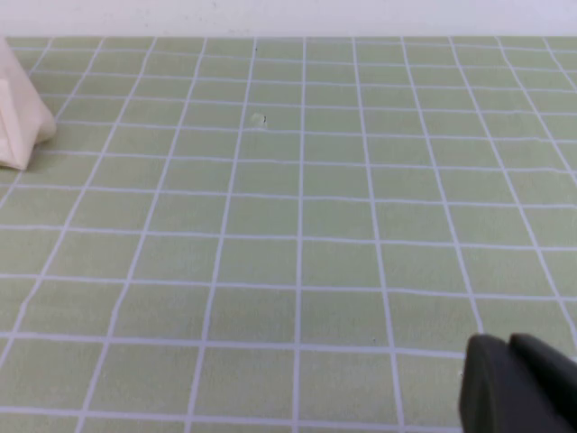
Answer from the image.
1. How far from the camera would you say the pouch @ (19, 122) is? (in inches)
14.6
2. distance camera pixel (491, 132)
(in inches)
17.5
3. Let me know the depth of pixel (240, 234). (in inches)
13.6
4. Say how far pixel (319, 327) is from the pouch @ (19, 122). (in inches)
9.7
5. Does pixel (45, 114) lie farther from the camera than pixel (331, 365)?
Yes.
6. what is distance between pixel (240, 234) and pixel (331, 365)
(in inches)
4.3
